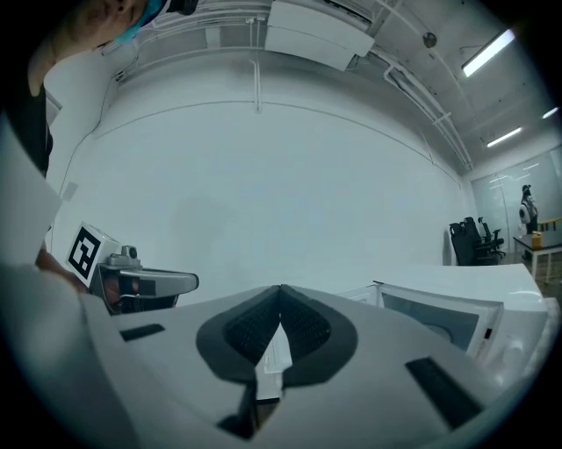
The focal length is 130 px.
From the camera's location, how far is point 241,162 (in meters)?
0.665

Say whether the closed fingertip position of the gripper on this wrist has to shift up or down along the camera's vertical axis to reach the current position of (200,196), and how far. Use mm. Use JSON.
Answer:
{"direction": "up", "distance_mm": 179}

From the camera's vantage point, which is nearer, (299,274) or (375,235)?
(299,274)

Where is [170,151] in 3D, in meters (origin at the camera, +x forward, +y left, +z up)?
(0.595, 0.647, 0.421)

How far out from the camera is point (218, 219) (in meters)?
0.597

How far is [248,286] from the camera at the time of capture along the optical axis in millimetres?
575

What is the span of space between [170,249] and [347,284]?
955 millimetres

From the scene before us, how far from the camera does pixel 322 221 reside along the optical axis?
0.702 meters

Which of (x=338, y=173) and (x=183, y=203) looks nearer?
(x=183, y=203)

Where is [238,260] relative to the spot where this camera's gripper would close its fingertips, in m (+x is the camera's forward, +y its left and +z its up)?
(0.480, 0.187, -0.127)

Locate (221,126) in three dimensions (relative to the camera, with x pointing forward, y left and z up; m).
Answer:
(0.679, 0.363, 0.595)

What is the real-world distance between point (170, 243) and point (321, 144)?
1061 mm

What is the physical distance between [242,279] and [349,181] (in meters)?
0.846

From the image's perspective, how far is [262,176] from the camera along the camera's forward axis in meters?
0.674

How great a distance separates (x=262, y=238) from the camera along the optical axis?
2.050 ft

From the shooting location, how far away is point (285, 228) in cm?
65.5

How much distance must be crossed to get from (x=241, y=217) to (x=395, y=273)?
113.7cm

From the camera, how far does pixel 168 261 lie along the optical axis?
514mm

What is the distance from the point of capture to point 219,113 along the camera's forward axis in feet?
2.268

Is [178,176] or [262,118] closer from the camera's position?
[178,176]

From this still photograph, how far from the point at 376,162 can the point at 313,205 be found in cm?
74.7

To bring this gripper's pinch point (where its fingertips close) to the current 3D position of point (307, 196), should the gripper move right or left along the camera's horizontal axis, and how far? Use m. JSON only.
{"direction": "right", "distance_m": 0.158}

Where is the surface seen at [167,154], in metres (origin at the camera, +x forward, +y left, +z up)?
(0.587, 0.663, 0.398)

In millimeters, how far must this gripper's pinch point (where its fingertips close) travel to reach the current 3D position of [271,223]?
543

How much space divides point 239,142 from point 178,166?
36.8 centimetres
